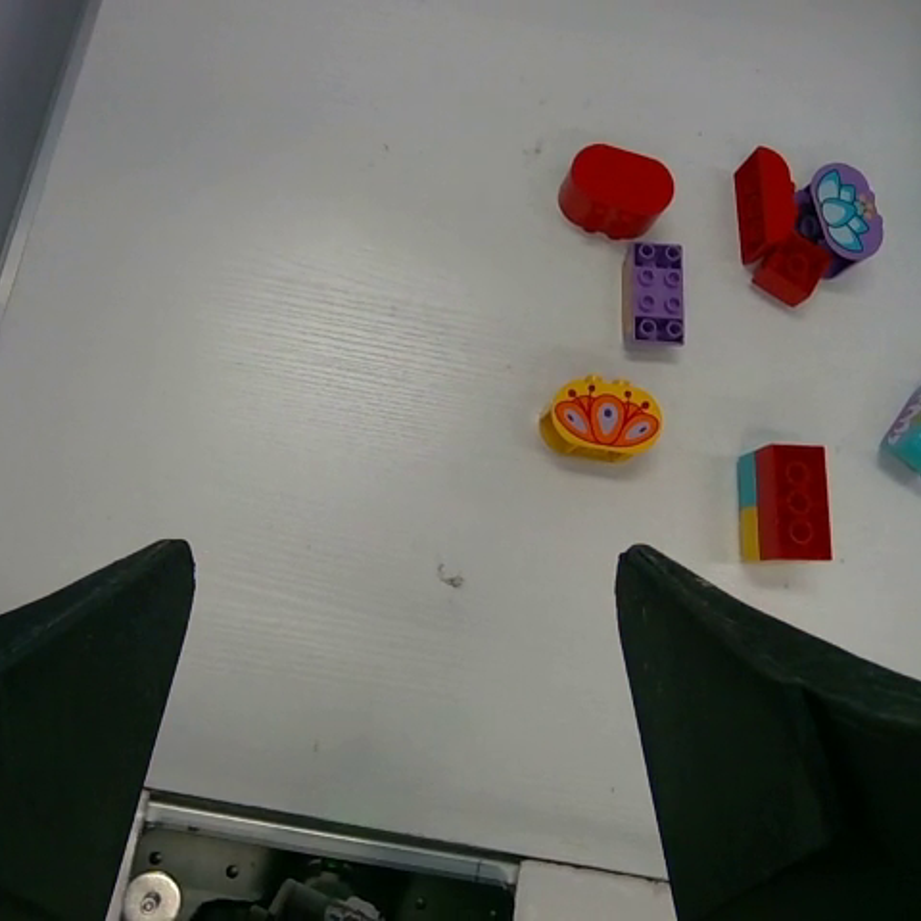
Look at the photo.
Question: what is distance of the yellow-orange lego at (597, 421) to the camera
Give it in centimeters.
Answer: 41 centimeters.

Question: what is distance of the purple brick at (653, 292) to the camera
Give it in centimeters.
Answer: 44 centimeters.

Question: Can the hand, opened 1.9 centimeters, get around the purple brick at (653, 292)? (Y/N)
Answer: N.

